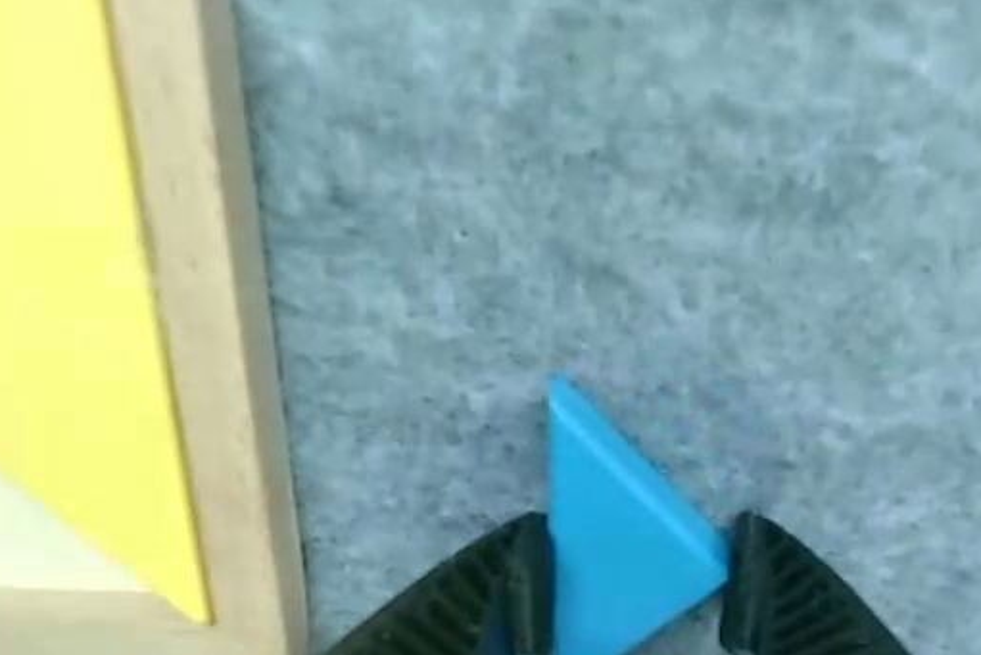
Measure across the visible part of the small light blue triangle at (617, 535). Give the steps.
Real size ≈ 2.2 cm
Endpoints: (552, 536), (720, 534)
Apparent size = sqrt((720 - 552)^2 + (536 - 534)^2) = 168 px
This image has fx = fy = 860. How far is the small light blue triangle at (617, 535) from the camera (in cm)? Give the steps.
Depth = focal length * real size / apparent size = 860 * 2.2 / 168 = 11.3 cm
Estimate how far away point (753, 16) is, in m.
0.10
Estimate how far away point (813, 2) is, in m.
0.09
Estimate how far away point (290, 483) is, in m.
0.12
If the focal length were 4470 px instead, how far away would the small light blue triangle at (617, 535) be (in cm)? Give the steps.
Depth = focal length * real size / apparent size = 4470 * 2.2 / 168 = 58.5 cm
